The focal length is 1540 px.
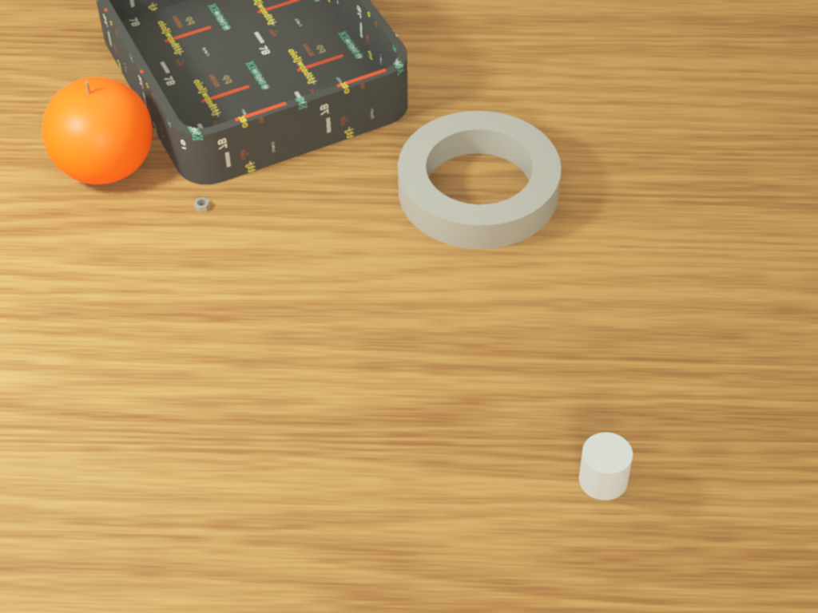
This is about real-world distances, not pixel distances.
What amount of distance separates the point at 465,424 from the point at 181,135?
0.297 metres

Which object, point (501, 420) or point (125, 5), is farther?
point (125, 5)

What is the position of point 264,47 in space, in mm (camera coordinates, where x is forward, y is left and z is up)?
(1210, 114, 204)

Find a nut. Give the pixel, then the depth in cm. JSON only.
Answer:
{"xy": [201, 202], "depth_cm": 110.2}

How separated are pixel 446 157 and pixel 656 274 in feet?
0.594

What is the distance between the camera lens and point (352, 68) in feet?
3.915

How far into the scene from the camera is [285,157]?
1130mm

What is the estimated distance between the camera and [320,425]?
38.41 inches

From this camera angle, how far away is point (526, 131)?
111.5 centimetres

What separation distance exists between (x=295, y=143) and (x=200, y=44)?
0.149m

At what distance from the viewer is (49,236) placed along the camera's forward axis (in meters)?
1.085

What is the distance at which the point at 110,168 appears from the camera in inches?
42.58

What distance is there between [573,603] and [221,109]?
1.585 feet

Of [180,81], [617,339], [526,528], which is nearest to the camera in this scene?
[526,528]

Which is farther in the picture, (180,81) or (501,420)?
(180,81)

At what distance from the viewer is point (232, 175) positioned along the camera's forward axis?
1.118 m

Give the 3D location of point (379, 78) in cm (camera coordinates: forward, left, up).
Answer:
(111.7, 2.2, 16.5)

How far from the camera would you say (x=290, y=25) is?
1227 millimetres
